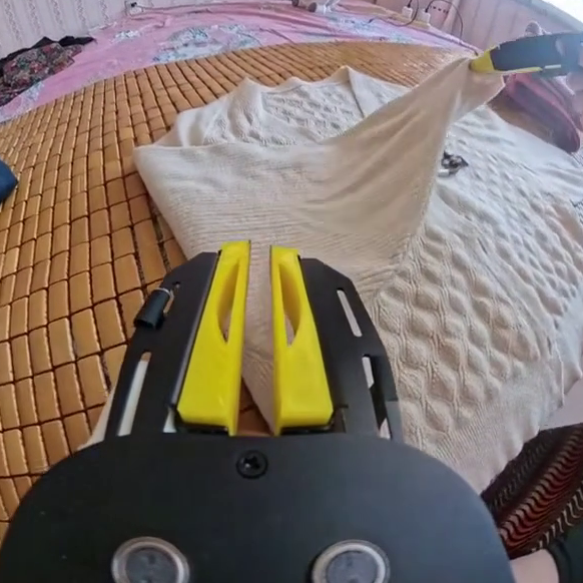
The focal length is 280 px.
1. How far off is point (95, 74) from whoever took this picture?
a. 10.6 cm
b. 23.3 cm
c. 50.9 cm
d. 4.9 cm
c. 50.9 cm
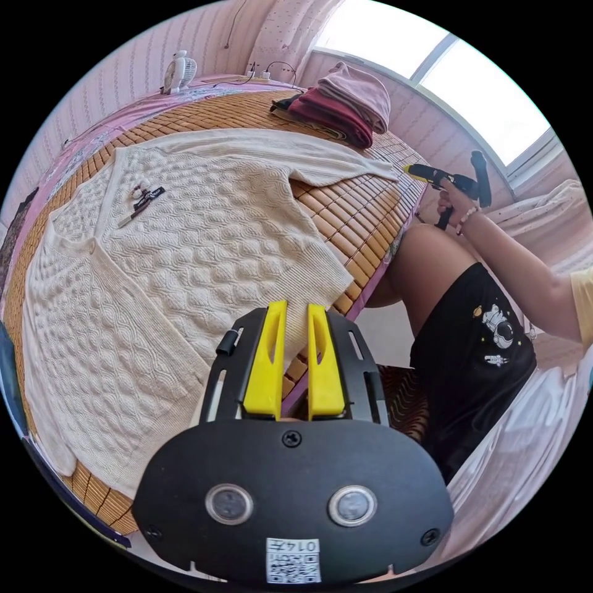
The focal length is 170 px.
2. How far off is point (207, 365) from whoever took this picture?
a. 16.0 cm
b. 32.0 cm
a. 16.0 cm
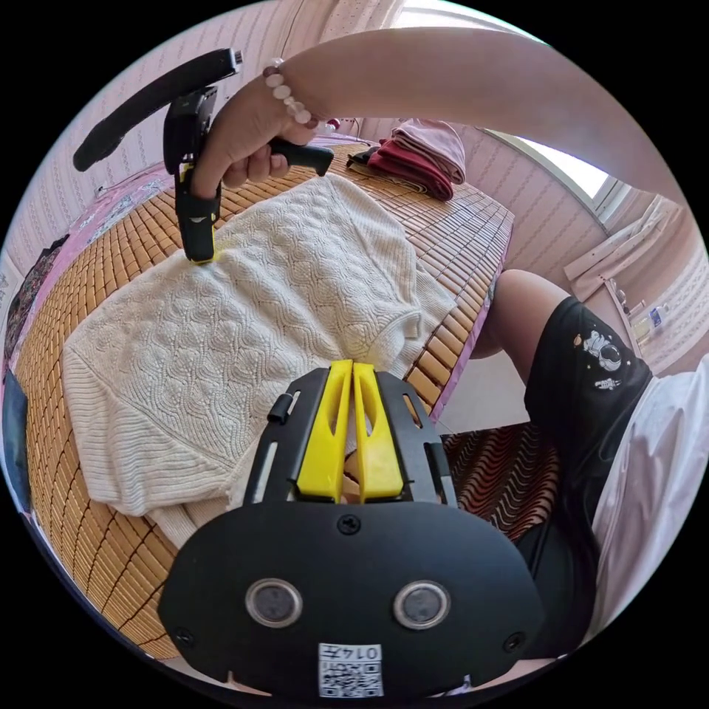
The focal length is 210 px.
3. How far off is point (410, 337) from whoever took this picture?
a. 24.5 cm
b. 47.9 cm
a. 24.5 cm
